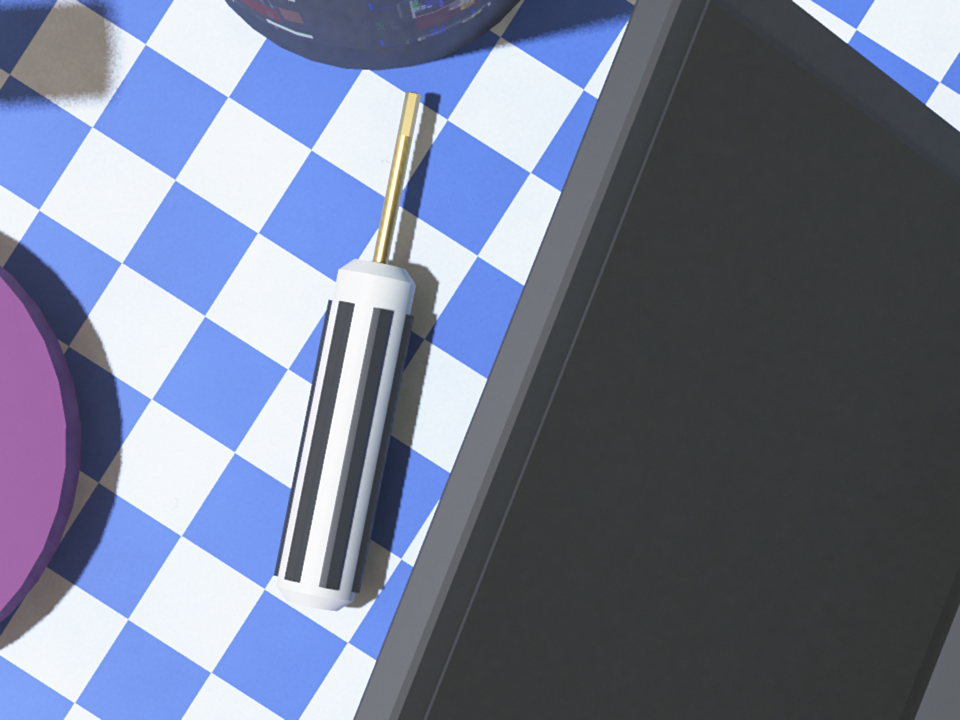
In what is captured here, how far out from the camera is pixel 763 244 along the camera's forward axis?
558 mm

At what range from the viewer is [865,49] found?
70.4 cm

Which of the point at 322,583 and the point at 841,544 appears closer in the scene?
the point at 841,544

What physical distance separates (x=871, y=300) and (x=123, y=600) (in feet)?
0.652

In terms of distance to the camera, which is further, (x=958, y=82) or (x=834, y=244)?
(x=958, y=82)

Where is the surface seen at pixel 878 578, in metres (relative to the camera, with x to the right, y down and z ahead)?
(0.084, 0.046, 0.646)

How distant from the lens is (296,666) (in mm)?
702

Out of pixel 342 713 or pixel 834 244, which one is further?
pixel 342 713

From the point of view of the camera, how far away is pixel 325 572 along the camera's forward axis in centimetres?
68.3

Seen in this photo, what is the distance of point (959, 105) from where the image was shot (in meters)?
0.703

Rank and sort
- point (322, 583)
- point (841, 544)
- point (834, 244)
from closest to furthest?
point (834, 244) < point (841, 544) < point (322, 583)

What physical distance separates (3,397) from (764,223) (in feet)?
0.665

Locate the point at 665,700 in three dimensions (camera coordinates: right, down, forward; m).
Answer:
(0.035, 0.064, 0.583)

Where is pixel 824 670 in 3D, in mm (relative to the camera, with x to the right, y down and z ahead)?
(71, 64, 638)

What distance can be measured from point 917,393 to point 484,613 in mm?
151

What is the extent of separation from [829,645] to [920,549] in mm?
37

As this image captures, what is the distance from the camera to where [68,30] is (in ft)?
2.315

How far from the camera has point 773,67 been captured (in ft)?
1.772

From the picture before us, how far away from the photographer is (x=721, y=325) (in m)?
0.554

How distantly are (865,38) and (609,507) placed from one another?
7.94 inches

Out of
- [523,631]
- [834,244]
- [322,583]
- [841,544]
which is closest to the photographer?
[523,631]

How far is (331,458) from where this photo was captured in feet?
2.245

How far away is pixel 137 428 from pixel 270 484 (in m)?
0.033
